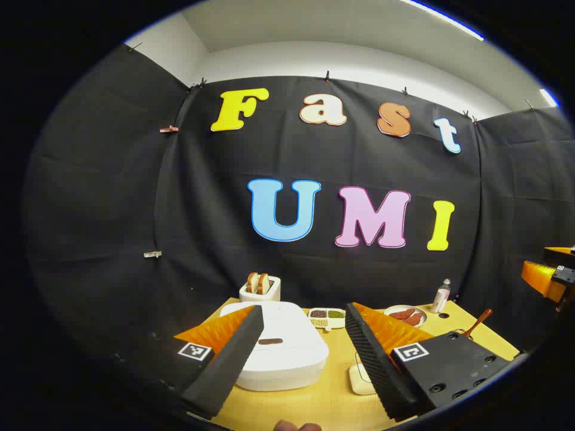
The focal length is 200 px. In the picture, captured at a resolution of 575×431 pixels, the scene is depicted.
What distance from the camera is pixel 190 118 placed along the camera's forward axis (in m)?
0.89

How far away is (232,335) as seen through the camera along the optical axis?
0.08 metres

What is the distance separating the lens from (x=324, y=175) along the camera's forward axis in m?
0.82

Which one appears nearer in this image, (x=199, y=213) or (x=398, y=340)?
(x=398, y=340)

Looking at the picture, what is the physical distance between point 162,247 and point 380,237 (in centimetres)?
107.0

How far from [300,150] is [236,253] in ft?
2.01

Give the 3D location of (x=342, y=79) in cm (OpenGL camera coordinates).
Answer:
(30.3, 92.5, -82.6)

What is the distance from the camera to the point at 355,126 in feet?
2.63

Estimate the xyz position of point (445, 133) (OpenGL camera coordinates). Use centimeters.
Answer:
(85.3, 52.5, -68.5)

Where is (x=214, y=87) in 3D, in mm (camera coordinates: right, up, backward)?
(-489, 925, -890)

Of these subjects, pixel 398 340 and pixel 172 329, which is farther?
pixel 172 329

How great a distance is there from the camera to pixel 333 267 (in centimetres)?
80.6

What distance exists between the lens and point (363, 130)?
0.79 m

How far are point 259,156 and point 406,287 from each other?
1005mm

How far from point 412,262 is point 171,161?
53.19 inches

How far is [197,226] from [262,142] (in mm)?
551

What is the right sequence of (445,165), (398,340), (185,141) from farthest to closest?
1. (185,141)
2. (445,165)
3. (398,340)

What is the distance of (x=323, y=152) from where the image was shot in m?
0.83

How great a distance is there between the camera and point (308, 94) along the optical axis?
0.84m

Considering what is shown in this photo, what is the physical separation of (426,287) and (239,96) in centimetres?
154.2

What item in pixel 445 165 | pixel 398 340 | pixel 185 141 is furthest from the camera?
pixel 185 141

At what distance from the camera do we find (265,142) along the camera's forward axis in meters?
0.85
